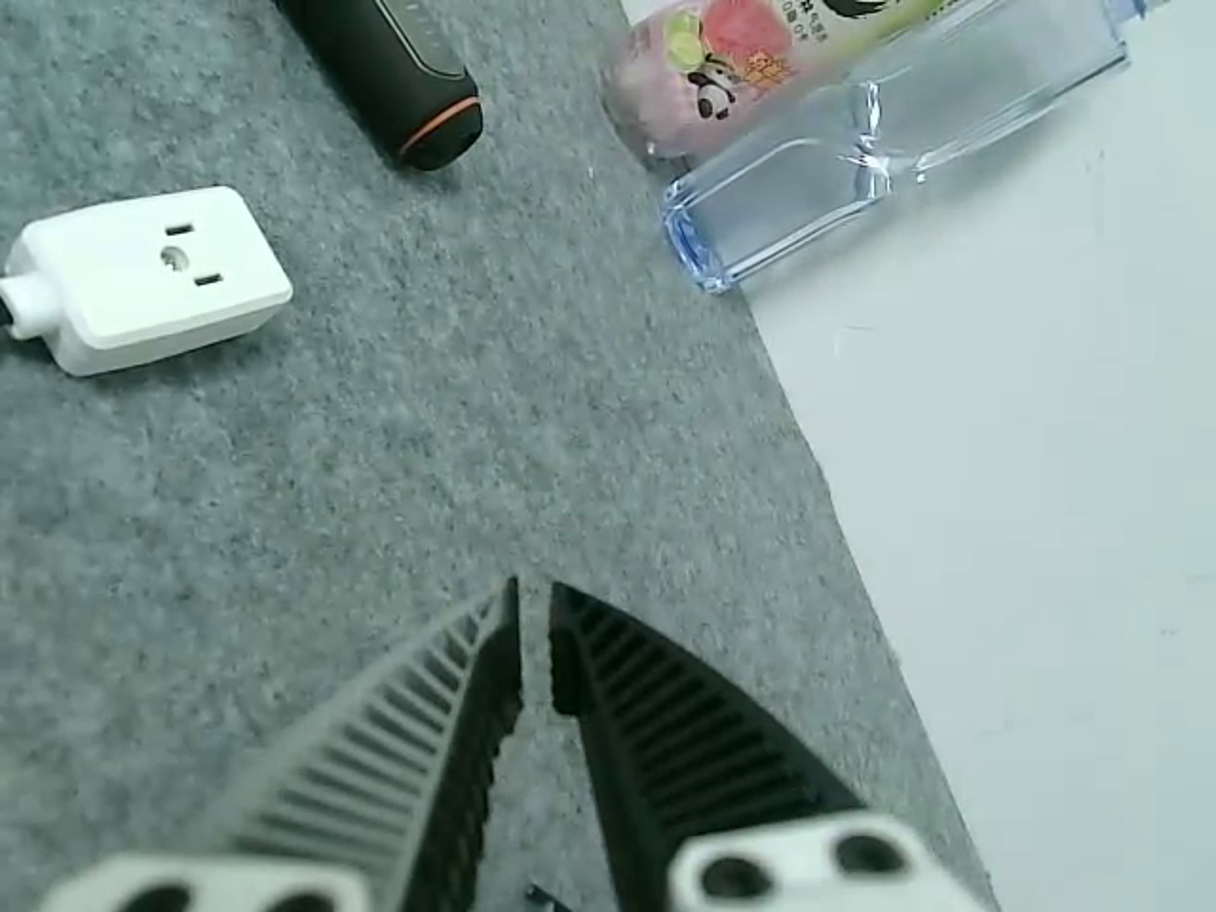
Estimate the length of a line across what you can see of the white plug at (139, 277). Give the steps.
True size ≈ 3.3 cm
Edges: (121, 201), (160, 358)
Size in the image = √((160 - 121)² + (358 - 201)²) = 162 px
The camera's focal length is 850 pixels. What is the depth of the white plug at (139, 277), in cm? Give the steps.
Depth = focal length · true size / size in the image = 850 · 3.3 / 162 = 17.3 cm
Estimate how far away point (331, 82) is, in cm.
27.5
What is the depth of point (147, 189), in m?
0.210
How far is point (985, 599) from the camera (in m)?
0.450
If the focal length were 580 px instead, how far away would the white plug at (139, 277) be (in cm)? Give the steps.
Depth = focal length · true size / size in the image = 580 · 3.3 / 162 = 11.8 cm
